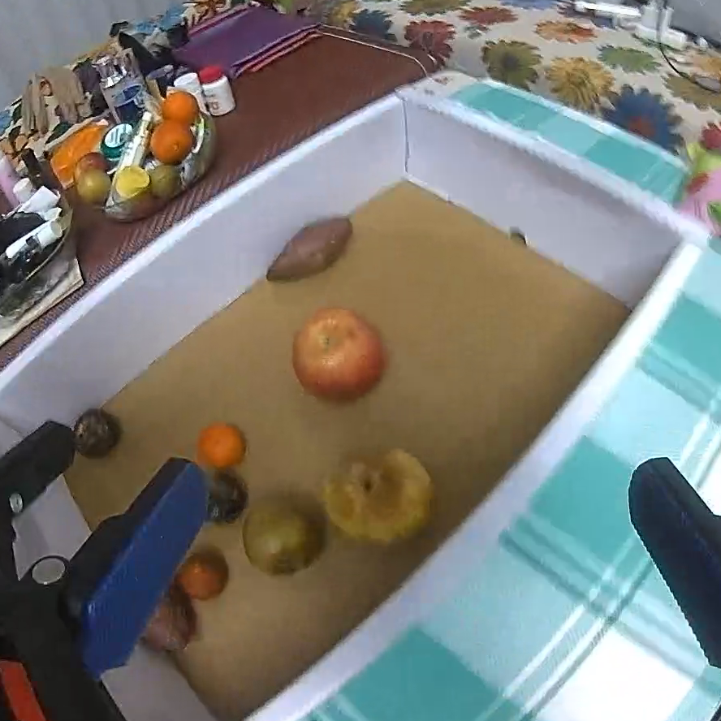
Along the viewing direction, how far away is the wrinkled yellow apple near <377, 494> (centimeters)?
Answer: The wrinkled yellow apple near <377, 494> sits about 27.9 centimeters away.
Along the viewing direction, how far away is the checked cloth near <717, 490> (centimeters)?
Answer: The checked cloth near <717, 490> sits about 30.6 centimeters away.
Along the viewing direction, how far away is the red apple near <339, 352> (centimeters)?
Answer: The red apple near <339, 352> sits about 34.1 centimeters away.
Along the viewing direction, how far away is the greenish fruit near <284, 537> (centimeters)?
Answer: The greenish fruit near <284, 537> sits about 27.6 centimeters away.
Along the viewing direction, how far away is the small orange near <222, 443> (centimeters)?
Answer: The small orange near <222, 443> sits about 33.5 centimeters away.
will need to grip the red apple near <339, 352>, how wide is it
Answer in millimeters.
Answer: roughly 67 millimeters
